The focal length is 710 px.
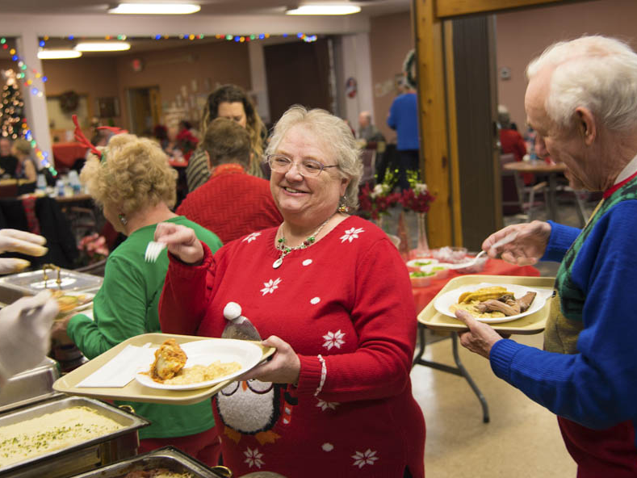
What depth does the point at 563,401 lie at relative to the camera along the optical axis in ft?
3.85

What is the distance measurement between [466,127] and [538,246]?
3.33 meters

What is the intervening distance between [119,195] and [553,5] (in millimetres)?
2667

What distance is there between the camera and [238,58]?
14989 millimetres

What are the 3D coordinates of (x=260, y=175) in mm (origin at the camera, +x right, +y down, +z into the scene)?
(-269, -294, 3292)

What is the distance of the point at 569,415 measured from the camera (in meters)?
1.18

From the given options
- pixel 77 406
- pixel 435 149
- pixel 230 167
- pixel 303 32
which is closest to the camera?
pixel 77 406

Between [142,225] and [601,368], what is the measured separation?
1364 mm

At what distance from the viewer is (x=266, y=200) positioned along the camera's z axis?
2700 mm

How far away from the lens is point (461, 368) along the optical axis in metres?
3.58

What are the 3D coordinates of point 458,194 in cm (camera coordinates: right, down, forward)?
(95, -30, 474)

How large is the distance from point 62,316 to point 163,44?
47.2 feet

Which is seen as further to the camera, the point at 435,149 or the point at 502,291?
the point at 435,149

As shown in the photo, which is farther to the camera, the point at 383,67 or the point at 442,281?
the point at 383,67

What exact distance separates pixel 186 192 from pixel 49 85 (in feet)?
37.9

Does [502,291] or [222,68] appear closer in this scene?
[502,291]

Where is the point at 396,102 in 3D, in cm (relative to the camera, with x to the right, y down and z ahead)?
(99, -175, 900)

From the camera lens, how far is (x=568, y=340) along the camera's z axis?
1.27 meters

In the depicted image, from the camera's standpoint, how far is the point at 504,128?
26.7 ft

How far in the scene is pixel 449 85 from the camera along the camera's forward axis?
4479 mm

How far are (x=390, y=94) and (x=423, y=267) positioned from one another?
35.2ft

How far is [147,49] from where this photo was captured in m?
16.8

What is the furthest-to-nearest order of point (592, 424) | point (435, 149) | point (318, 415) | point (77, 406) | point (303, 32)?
point (303, 32) > point (435, 149) > point (77, 406) > point (318, 415) > point (592, 424)
